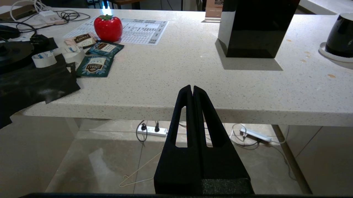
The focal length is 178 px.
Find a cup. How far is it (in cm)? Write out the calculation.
Pixel: (340, 35)
Opposite edges: (339, 15), (339, 55)
Apparent size = 55 - 15 = 40 px
Real size: about 10.2 cm
Depth = focal length * real size / apparent size = 178 * 10.2 / 40 = 45.4 cm
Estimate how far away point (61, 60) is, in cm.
43.4
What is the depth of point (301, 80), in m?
0.406
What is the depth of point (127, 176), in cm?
118.2
